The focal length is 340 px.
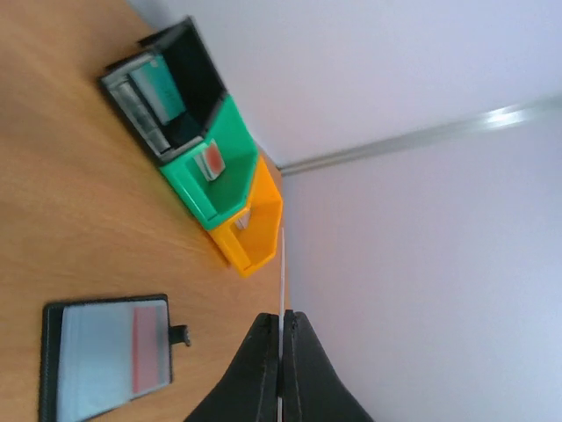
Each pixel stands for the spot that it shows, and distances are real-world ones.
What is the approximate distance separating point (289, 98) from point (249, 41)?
0.539ft

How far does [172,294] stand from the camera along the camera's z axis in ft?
1.457

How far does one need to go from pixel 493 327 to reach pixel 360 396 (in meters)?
0.307

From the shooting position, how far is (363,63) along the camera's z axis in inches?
25.26

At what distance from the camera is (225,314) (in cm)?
55.3

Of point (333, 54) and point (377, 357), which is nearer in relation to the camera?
point (333, 54)

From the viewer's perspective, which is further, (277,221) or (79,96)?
(277,221)

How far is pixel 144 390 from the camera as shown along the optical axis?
356mm

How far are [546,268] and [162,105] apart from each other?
774 millimetres

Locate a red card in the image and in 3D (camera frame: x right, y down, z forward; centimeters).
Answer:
(149,347), at (-14.1, 15.3, 37.6)

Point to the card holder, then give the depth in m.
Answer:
(104, 357), 0.318 m

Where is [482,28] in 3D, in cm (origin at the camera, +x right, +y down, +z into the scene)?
(35.1, -30.9, 58.5)

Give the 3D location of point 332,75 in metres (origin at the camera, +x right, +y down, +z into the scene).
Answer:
(0.105, -0.259, 0.666)

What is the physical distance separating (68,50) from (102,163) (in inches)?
4.89

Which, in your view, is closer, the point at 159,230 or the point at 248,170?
the point at 159,230

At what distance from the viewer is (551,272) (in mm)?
676

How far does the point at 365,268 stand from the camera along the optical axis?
82.0 cm

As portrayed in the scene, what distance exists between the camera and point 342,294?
2.681ft

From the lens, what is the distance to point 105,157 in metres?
0.384
